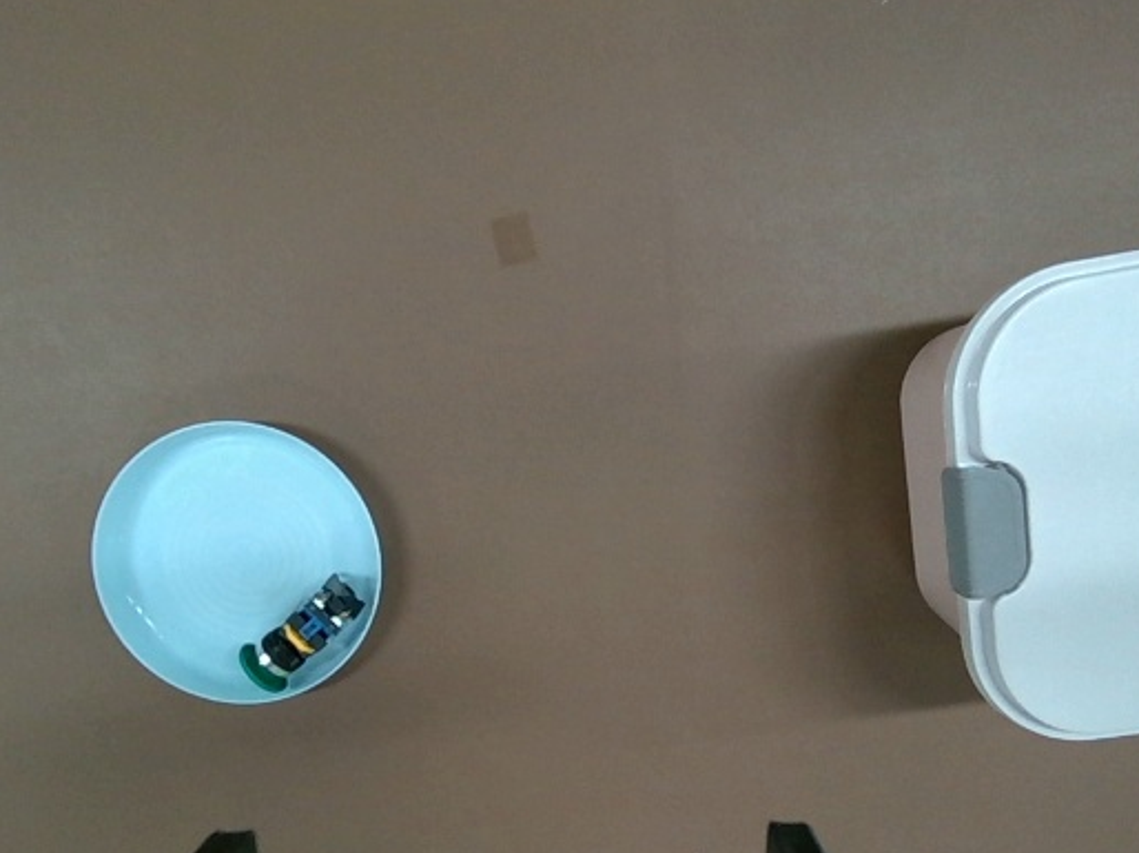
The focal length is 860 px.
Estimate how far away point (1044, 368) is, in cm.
40.6
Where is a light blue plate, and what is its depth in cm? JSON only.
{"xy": [227, 519], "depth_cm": 55.9}
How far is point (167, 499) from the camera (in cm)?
55.6
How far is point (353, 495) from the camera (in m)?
0.54
